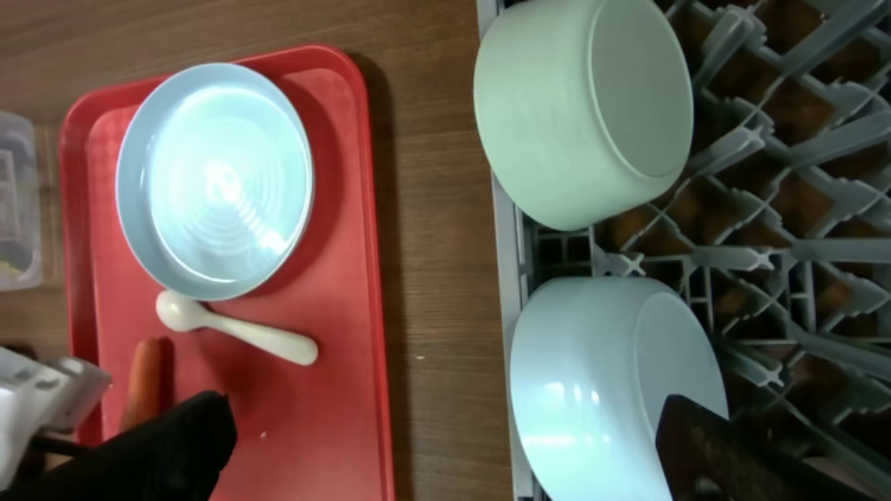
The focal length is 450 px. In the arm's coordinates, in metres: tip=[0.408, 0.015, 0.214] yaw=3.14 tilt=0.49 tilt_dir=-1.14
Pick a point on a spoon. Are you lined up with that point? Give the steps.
Spoon: pixel (184, 315)
Spot straight below the gripper: (498, 327)
Offset right in the picture ≈ -0.266 m
Offset up in the picture ≈ -0.016 m, after correcting for the viewing angle (in raw pixels, the point is above the landing spot)
Picture right, in the arm's axes = (cos(yaw), sin(yaw)) = (cos(3.14), sin(3.14)) = (-1.000, 0.002)
Picture up, in the arm's axes = (-sin(yaw), cos(yaw)) = (-0.002, -1.000)
Move = offset right × picture right + offset up × picture up = -0.266 × (-1.000, 0.002) + (-0.016) × (-0.002, -1.000) = (0.266, 0.015) m
Goal = tip + move = (0.408, 0.015) + (0.266, 0.015) = (0.674, 0.030) m
Distance to move = √(0.266² + 0.015²) = 0.266 m
Lined up (within 0.02 m)? 0.266 ≥ 0.02, so no
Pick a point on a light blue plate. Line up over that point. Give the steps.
Light blue plate: pixel (215, 160)
Spot straight below the gripper: (498, 327)
Offset right in the picture ≈ -0.241 m
Offset up in the picture ≈ 0.111 m
Picture right, in the arm's axes = (cos(yaw), sin(yaw)) = (cos(3.14), sin(3.14)) = (-1.000, 0.002)
Picture up, in the arm's axes = (-sin(yaw), cos(yaw)) = (-0.002, -1.000)
Move = offset right × picture right + offset up × picture up = -0.241 × (-1.000, 0.002) + 0.111 × (-0.002, -1.000) = (0.241, -0.111) m
Goal = tip + move = (0.408, 0.015) + (0.241, -0.111) = (0.649, -0.096) m
Distance to move = √(0.241² + (-0.111)²) = 0.265 m
Lined up to begin with (within 0.02 m)? 0.265 ≥ 0.02, so no
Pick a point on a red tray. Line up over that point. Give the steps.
Red tray: pixel (313, 454)
Spot straight below the gripper: (498, 327)
Offset right in the picture ≈ -0.153 m
Offset up in the picture ≈ -0.120 m
Picture right, in the arm's axes = (cos(yaw), sin(yaw)) = (cos(3.14), sin(3.14)) = (-1.000, 0.002)
Picture up, in the arm's axes = (-sin(yaw), cos(yaw)) = (-0.002, -1.000)
Move = offset right × picture right + offset up × picture up = -0.153 × (-1.000, 0.002) + (-0.120) × (-0.002, -1.000) = (0.153, 0.120) m
Goal = tip + move = (0.408, 0.015) + (0.153, 0.120) = (0.561, 0.135) m
Distance to move = √(0.153² + 0.120²) = 0.194 m
Lined up to begin with (within 0.02 m)? 0.194 ≥ 0.02, so no
